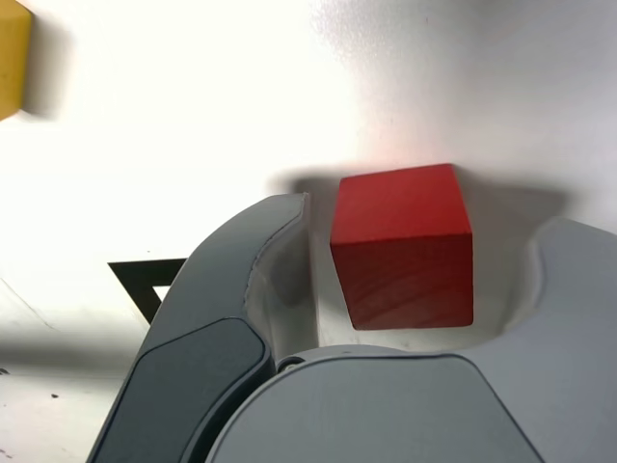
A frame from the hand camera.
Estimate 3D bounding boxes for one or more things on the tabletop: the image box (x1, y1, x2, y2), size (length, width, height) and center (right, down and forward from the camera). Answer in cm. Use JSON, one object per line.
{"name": "red cube", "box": [331, 164, 473, 330], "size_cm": [3.8, 3.6, 4.3], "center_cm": [3.2, 0.3, 12.8]}

